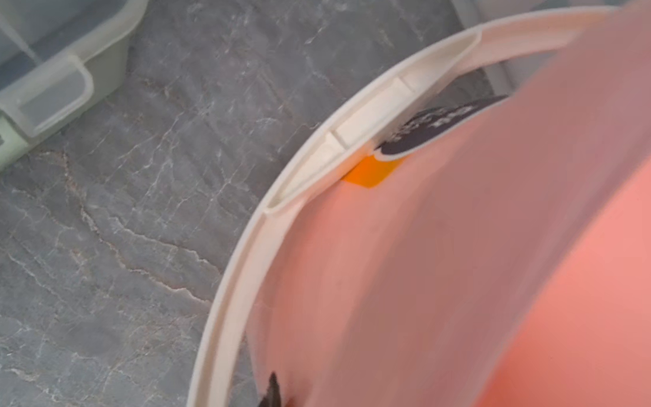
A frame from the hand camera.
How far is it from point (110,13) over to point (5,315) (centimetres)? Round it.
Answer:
18 cm
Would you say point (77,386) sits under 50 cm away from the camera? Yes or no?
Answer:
yes
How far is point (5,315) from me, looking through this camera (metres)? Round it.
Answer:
0.21 m
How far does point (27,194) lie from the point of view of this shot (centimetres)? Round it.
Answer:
21 cm
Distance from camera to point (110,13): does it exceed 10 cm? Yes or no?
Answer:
yes
